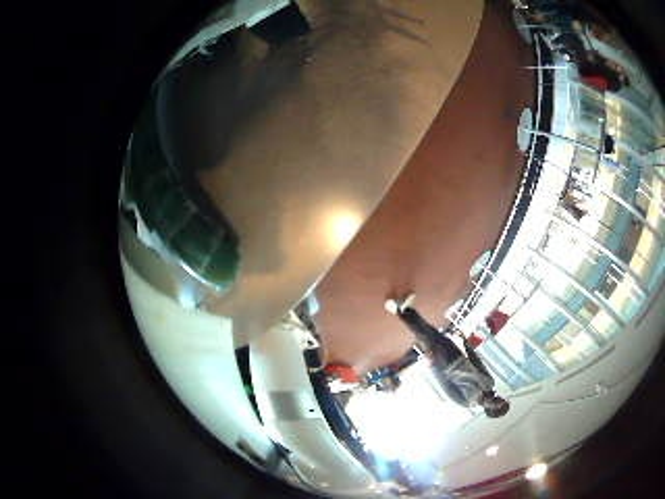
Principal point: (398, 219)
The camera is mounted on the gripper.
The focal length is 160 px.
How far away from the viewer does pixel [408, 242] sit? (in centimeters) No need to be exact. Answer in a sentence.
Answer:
From the viewpoint of this photo, pixel [408, 242] is 128 centimeters away.
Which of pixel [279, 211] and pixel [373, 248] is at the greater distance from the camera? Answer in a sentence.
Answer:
Measured from the camera, the farther of pixel [279, 211] and pixel [373, 248] is pixel [373, 248].
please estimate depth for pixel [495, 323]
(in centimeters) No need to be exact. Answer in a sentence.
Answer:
Relative to the camera, pixel [495, 323] sits at a depth of 221 centimeters.
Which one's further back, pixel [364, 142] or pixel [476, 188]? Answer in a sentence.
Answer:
Depth comparison of pixel [364, 142] and pixel [476, 188]: the farther is pixel [476, 188].
